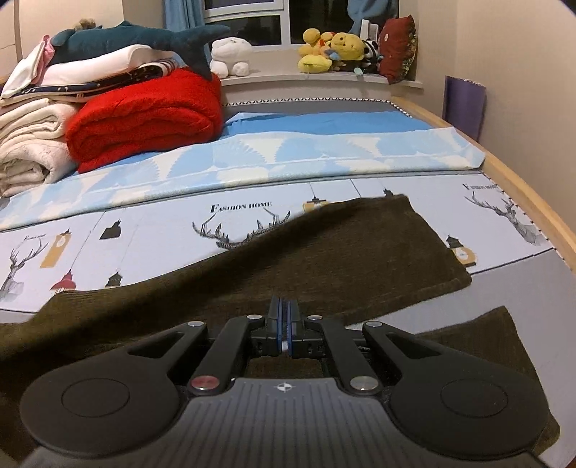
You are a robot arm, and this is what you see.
Q1. Give me the depth of the bed sheet at (162,230). Roughly is fine.
A1. about 52cm

Q2. How far is the point at (301,17) to the bed sheet at (162,230)? Roughly is fine.
A2. about 210cm

Q3. The olive corduroy pants at (324,252) is how far from the camera? Roughly is fine.
A3. about 43cm

Q4. How long would a straight line from the olive corduroy pants at (324,252) to the point at (256,292) be? Roughly is fine.
A4. about 13cm

Q5. Now determine: the point at (147,359) or the red blanket at (144,118), which is farther from the camera?
A5. the red blanket at (144,118)

Q6. Depth to the point at (256,292), please. Roughly is fine.
A6. about 37cm

Q7. Need depth of the point at (108,55) from the camera. Roughly is fine.
A7. about 64cm

Q8. Could you estimate how far the point at (301,17) is from the camera? Roughly is fine.
A8. about 159cm

